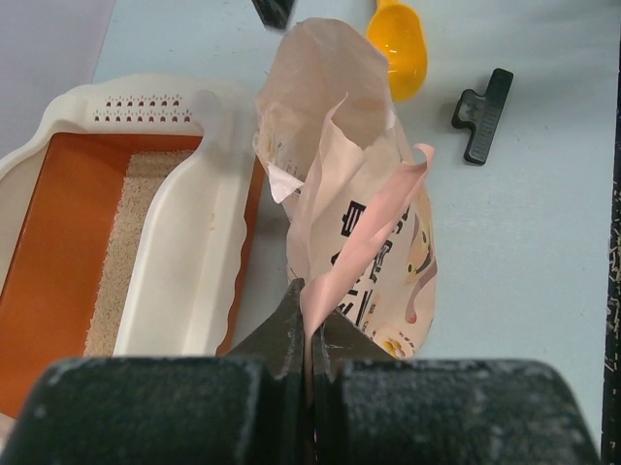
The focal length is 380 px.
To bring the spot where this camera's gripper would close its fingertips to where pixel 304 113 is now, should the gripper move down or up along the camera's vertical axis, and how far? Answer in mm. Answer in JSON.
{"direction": "up", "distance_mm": 90}

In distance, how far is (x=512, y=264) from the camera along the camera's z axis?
13.85 inches

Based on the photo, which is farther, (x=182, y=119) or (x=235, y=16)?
(x=235, y=16)

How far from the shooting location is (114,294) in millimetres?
488

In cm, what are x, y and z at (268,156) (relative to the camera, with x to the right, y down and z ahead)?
(-2.7, -4.6, 22.2)

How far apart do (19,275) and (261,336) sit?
0.458 metres

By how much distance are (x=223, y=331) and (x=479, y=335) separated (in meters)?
0.234

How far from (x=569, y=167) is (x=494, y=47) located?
0.494ft

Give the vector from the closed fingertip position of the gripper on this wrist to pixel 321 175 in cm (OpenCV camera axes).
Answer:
(0.5, -4.1, 0.1)

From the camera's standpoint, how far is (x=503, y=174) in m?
0.370

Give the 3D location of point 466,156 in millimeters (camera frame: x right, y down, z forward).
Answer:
(153, -79, 379)

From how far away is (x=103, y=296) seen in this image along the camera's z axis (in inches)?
19.56

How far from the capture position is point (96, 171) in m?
0.487

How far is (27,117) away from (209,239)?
420 millimetres

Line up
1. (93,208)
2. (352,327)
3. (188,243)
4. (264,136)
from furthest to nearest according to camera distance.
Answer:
(93,208)
(188,243)
(264,136)
(352,327)

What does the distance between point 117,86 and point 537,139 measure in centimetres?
44.5

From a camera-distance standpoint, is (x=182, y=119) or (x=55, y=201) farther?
(x=55, y=201)

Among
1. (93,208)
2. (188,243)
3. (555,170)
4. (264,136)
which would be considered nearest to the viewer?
(264,136)

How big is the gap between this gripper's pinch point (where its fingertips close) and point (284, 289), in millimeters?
279

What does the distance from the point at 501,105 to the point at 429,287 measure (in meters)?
0.206

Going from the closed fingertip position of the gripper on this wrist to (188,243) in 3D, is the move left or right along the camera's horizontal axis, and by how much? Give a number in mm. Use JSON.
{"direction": "left", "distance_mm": 104}

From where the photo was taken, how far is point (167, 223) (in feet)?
0.985

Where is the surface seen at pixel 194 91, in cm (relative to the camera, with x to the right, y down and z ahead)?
(-12.0, -14.5, 37.9)

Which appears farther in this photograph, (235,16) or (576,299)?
(235,16)

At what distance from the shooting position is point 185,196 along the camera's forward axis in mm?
314

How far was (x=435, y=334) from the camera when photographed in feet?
1.185

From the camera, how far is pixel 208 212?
0.337 meters
